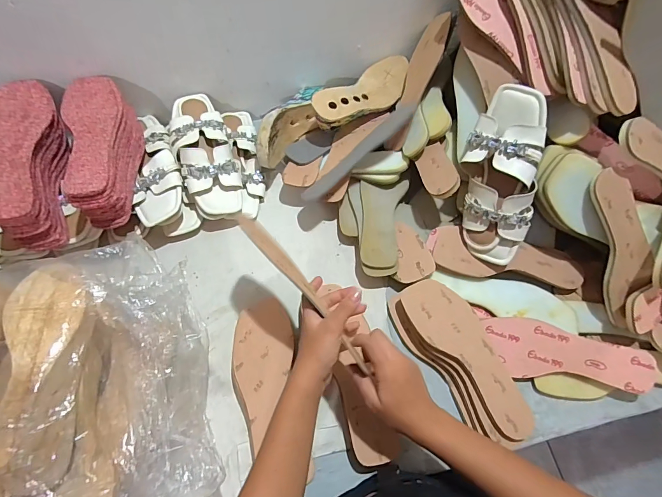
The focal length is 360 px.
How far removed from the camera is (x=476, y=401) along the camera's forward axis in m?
0.489

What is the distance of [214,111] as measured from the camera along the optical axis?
666 mm

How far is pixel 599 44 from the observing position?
442 mm

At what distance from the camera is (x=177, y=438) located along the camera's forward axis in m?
0.380

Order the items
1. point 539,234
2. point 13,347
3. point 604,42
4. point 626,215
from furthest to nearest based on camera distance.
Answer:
point 539,234
point 626,215
point 604,42
point 13,347

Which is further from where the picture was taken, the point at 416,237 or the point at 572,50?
the point at 416,237

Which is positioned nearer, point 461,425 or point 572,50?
point 461,425

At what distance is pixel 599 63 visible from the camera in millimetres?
444

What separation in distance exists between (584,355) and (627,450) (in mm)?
995

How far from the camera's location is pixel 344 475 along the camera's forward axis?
484 mm

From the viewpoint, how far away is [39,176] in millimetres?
546

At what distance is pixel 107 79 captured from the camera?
588 millimetres

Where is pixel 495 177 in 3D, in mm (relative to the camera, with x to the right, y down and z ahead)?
(244, -105, 530)

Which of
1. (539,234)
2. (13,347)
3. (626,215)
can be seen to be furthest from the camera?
(539,234)

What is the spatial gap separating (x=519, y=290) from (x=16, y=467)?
0.645 meters

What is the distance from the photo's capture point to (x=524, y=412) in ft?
1.554

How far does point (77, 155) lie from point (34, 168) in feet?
0.286

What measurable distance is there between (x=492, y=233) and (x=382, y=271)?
17.6 centimetres

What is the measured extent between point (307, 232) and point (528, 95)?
1.285ft

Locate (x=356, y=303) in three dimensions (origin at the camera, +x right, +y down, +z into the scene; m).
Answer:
(0.028, 0.061, 0.397)

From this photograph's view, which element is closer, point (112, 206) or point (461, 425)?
point (461, 425)

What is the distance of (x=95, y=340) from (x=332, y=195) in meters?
0.393

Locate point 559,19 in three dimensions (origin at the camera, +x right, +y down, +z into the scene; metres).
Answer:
(0.295, -0.295, 0.461)
